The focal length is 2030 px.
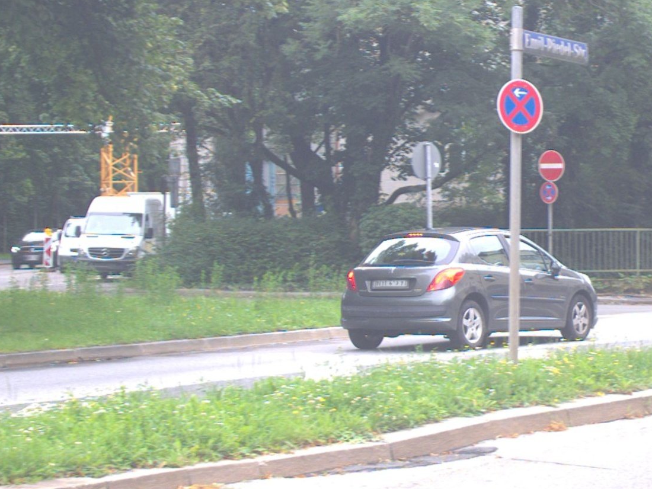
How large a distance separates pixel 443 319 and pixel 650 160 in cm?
2663

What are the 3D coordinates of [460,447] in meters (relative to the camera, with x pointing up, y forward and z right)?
(-1.29, 12.99, 0.86)

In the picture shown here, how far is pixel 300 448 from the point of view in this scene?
39.5 feet

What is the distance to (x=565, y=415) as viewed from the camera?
14.3m

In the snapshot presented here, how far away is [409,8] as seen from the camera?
120 feet

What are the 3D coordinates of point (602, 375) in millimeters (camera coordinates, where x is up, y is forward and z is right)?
(-994, 15425, 2107)

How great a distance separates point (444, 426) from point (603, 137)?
30.8m

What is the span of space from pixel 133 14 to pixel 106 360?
5.56 m

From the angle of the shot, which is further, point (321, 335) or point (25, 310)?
point (25, 310)

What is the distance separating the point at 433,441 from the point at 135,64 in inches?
553

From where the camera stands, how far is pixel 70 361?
23.3 meters

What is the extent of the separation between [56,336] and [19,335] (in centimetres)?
61

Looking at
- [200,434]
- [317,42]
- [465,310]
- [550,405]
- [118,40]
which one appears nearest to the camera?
[200,434]

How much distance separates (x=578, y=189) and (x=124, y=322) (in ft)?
70.4

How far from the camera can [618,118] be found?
4610cm

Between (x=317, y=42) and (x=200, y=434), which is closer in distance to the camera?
(x=200, y=434)

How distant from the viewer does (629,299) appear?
3888 cm

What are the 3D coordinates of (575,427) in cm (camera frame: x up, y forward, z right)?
(-127, 1415, 174)

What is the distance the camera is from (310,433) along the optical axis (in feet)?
40.3

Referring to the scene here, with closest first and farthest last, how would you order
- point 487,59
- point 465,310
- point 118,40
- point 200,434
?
point 200,434
point 465,310
point 118,40
point 487,59

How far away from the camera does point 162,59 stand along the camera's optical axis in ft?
89.1

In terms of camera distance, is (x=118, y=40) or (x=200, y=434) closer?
(x=200, y=434)

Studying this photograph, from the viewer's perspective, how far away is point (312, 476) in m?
11.8
